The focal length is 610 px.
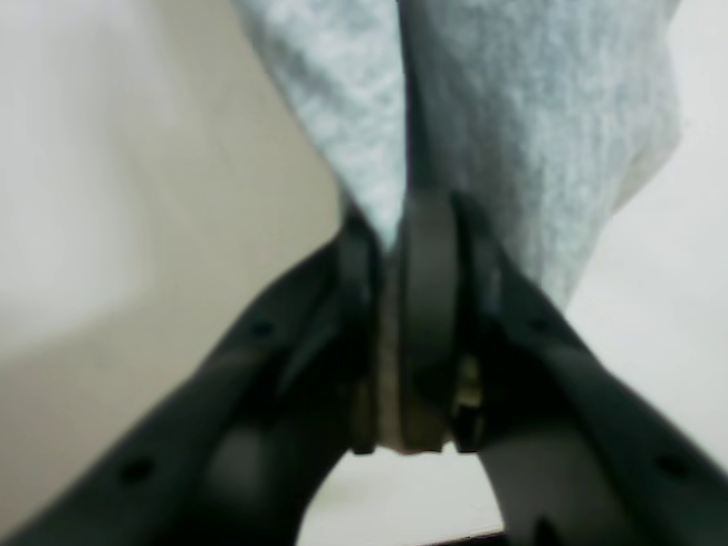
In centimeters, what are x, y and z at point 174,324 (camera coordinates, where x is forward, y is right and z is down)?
(22.9, -6.9, 1.9)

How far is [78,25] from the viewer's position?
20.8 centimetres

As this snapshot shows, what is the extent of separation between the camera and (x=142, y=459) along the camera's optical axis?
0.065m

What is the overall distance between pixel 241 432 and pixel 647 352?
0.151 metres

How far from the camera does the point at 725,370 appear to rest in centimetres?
17.6

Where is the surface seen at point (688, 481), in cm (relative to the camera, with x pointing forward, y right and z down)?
(5.8, 3.2, 2.1)

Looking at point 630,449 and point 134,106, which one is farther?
point 134,106

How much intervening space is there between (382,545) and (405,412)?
0.535 ft

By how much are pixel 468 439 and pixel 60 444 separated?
8.73 inches

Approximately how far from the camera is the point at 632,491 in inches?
2.24

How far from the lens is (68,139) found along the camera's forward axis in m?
0.222

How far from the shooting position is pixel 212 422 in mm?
68

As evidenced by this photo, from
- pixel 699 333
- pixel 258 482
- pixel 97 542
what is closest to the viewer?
pixel 97 542

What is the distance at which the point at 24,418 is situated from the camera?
26.6 cm

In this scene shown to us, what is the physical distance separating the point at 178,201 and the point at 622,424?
0.590 ft

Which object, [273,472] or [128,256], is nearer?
[273,472]

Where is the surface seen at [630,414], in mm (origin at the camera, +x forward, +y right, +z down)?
(67, 30, 16)

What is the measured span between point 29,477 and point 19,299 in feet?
0.274

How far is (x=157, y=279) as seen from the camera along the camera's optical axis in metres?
0.226

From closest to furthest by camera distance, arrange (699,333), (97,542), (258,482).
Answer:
(97,542) → (258,482) → (699,333)

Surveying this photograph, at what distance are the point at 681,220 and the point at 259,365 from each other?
5.57 inches

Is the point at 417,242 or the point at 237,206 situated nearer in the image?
the point at 417,242

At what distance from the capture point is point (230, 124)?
7.85 inches
